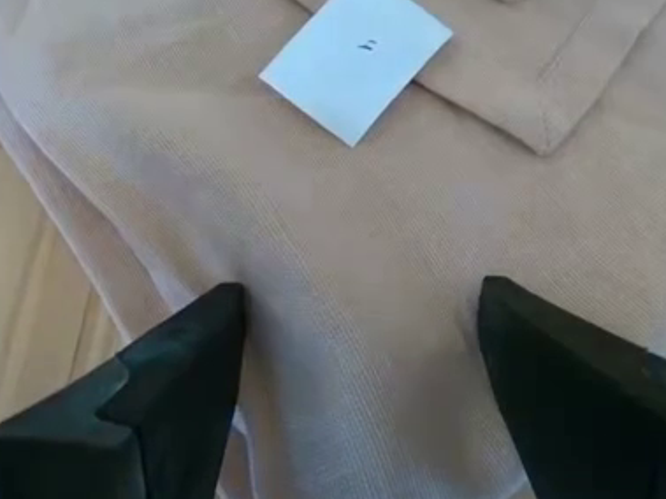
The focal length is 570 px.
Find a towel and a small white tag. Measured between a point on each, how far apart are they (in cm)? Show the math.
Towel: pixel (331, 253), depth ≈ 11.1 cm
Small white tag: pixel (355, 51), depth ≈ 12.0 cm
Offset in the image plane ≈ 4.2 cm
Depth offset = 12.0 - 11.1 = 0.9 cm
Total distance = √(offset in the image plane² + depth offset²) = √(4.2² + 0.9²) = 4.3 cm
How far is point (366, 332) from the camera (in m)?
0.107
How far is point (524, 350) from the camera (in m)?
0.087
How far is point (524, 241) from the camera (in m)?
0.113
